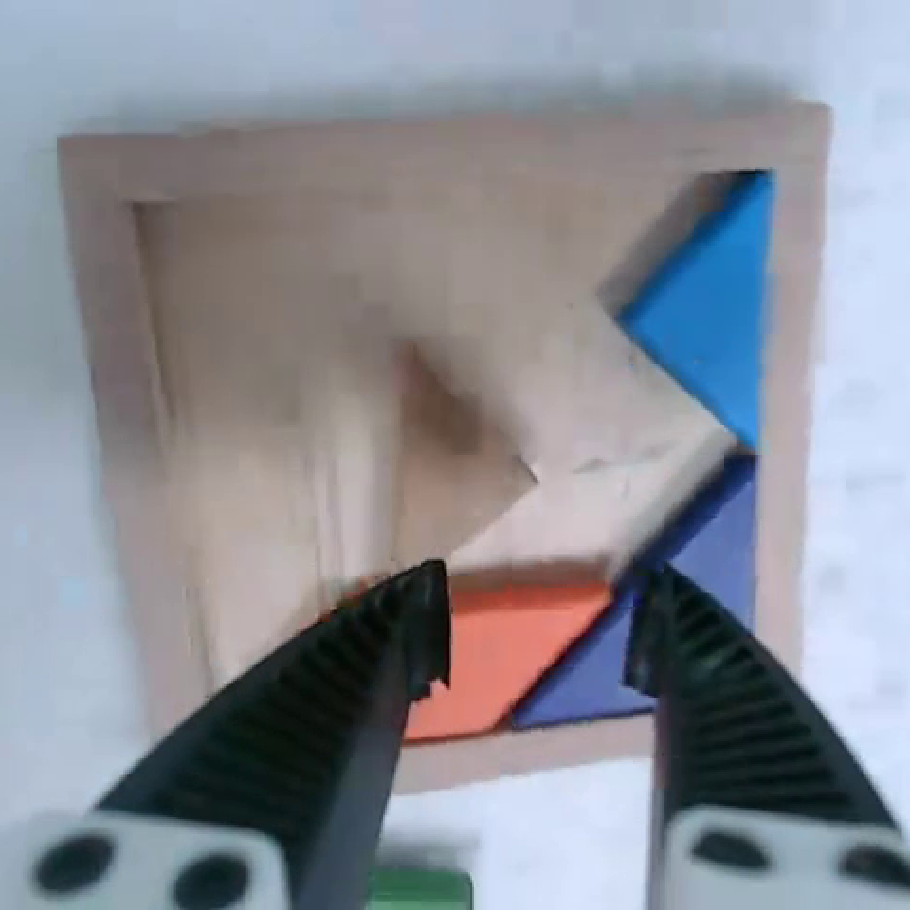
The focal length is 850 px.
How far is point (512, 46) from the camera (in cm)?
13.3
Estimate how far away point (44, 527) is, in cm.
14.3
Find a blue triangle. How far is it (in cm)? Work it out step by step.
Location: (694, 317)
Edges: (633, 302), (763, 311)
Size in the image = √((763 − 633)² + (311 − 302)²) = 130 px
Real size ≈ 2.2 cm
Depth = focal length × real size ÷ size in the image = 850 × 2.2 ÷ 130 = 14.4 cm
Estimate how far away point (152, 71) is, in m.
0.13
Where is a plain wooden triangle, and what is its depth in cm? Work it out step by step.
Location: (463, 474)
Edges: (399, 455), (521, 459)
Size in the image = √((521 − 399)² + (459 − 455)²) = 122 px
Real size ≈ 2.1 cm
Depth = focal length × real size ÷ size in the image = 850 × 2.1 ÷ 122 = 14.6 cm
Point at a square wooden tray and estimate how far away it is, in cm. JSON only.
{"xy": [251, 264], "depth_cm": 13.5}
